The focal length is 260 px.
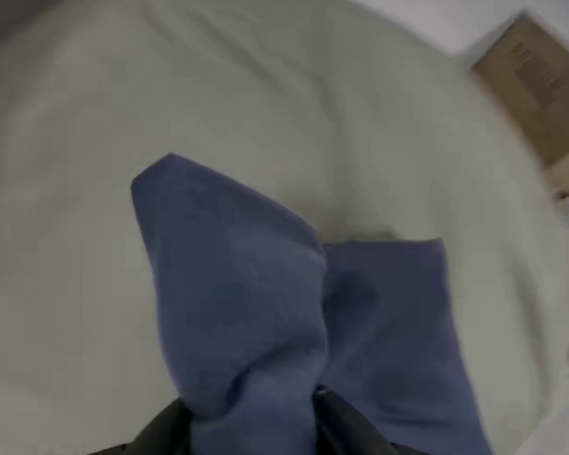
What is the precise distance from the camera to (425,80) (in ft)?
1.439

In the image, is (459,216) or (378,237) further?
(459,216)

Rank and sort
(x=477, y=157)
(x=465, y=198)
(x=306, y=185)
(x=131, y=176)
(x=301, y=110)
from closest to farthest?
1. (x=131, y=176)
2. (x=306, y=185)
3. (x=301, y=110)
4. (x=465, y=198)
5. (x=477, y=157)

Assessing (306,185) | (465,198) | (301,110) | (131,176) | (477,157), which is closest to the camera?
(131,176)

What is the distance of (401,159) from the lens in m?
0.258

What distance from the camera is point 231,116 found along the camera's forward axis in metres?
0.209

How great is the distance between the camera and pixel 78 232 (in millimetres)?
132

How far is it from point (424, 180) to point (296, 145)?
0.480 ft

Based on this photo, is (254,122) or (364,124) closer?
(254,122)

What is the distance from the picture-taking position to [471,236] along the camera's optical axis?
0.815 ft

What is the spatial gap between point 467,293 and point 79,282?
0.316 metres

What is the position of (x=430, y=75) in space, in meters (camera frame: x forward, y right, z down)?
(0.477, 0.332, -0.355)

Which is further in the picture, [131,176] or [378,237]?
[378,237]

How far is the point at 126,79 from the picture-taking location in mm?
199

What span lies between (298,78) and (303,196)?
166mm

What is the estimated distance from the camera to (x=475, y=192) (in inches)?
11.63

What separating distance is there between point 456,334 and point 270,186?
201 mm

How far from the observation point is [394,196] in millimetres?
227

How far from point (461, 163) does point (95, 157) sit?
1.378 ft

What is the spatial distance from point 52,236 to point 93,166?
58 mm

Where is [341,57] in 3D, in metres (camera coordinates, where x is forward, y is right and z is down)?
(0.338, 0.088, -0.256)

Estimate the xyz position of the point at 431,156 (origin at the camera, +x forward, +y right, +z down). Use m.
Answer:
(0.288, 0.182, -0.093)

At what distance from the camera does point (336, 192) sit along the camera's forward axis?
20.4 cm
